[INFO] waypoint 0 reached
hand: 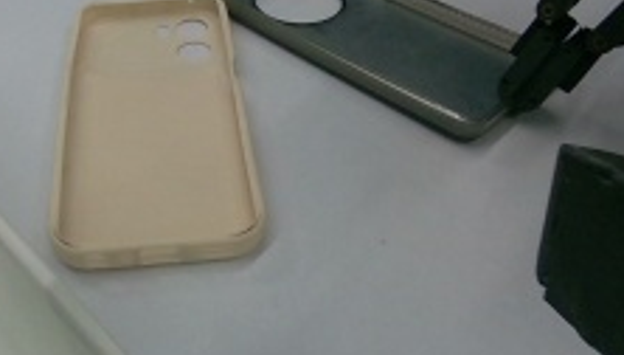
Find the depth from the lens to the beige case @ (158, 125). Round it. roughly 27 centimeters
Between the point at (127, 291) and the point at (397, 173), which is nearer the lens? the point at (127, 291)
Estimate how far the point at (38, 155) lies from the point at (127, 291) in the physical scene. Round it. roughly 8 centimeters
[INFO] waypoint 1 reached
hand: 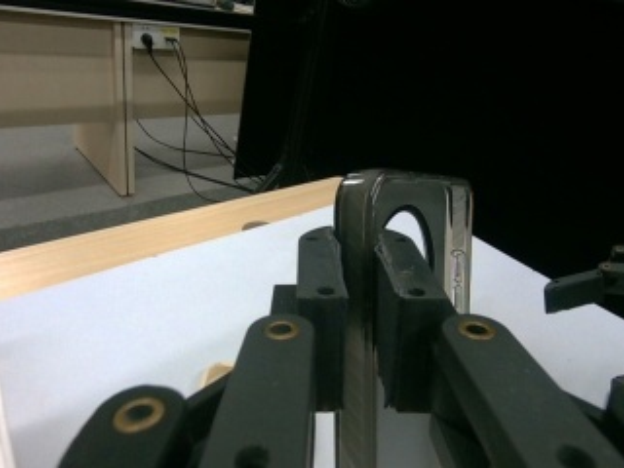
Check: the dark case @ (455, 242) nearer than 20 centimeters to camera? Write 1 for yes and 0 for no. 1
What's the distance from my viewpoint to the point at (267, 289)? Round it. roughly 42 centimeters
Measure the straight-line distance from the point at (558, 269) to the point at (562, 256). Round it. roughly 4 centimeters
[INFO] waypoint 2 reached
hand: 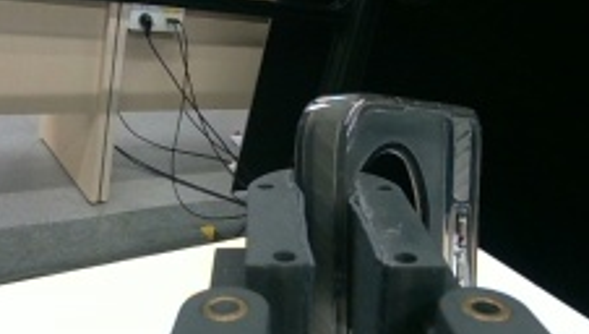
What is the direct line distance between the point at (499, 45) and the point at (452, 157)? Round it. roughly 120 centimeters
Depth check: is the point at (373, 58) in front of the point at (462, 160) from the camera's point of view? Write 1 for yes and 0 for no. 0
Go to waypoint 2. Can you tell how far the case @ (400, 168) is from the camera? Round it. roughly 14 centimeters
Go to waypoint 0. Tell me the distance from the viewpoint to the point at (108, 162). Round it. roughly 25 centimeters
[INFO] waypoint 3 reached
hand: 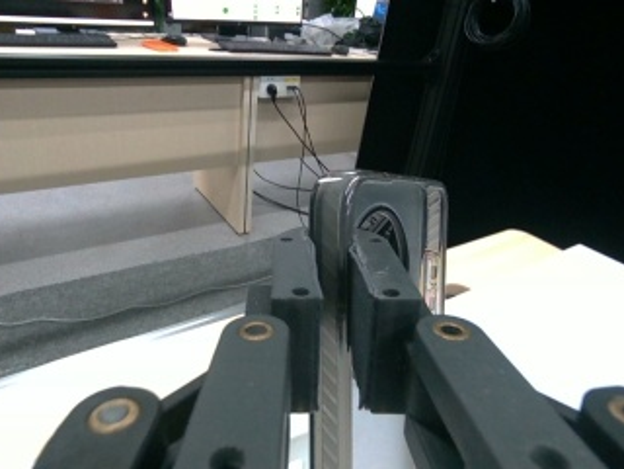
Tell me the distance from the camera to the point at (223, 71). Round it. roughly 106 centimeters
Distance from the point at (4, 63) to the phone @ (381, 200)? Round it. roughly 93 centimeters
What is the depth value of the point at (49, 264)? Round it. roughly 154 centimeters
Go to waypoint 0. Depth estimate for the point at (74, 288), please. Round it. roughly 21 centimeters
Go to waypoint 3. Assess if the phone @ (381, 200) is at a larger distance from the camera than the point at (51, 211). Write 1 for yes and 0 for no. 0
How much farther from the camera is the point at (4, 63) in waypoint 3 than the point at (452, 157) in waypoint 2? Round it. 61 centimeters
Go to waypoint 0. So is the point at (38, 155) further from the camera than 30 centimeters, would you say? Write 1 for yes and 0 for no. 0
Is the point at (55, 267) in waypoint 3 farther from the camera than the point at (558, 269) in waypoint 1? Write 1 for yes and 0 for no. 1
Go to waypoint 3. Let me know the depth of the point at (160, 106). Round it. roughly 142 centimeters
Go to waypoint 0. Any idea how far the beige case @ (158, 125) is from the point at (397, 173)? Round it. roughly 11 centimeters
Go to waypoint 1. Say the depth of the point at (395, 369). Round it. roughly 8 centimeters
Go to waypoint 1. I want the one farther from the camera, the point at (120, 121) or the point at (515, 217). the point at (120, 121)
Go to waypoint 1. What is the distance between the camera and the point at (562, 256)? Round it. roughly 102 centimeters
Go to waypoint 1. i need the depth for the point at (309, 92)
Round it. roughly 142 centimeters
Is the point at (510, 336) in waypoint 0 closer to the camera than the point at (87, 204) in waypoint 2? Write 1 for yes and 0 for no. 1
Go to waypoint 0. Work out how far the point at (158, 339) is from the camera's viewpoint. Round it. roughly 20 centimeters
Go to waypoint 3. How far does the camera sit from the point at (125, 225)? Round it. roughly 183 centimeters
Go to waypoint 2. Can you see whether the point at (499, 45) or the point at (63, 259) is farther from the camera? the point at (63, 259)
